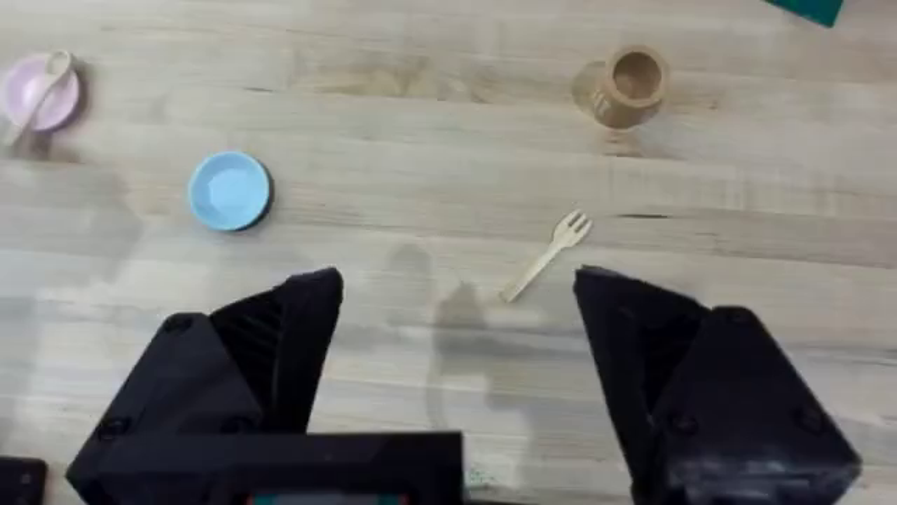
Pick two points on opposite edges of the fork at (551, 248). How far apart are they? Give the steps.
True size ≈ 11.4 cm
Edges: (502, 298), (586, 215)
Apparent size = √((586 - 502)² + (298 - 215)²) = 118 px
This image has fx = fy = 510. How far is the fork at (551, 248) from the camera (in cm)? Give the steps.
Depth = focal length · true size / apparent size = 510 · 11.4 / 118 = 49.3 cm
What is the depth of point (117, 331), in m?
0.501
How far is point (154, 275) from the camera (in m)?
0.506
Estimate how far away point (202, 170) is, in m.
0.505
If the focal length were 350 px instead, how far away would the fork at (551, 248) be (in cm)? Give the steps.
Depth = focal length · true size / apparent size = 350 · 11.4 / 118 = 33.8 cm
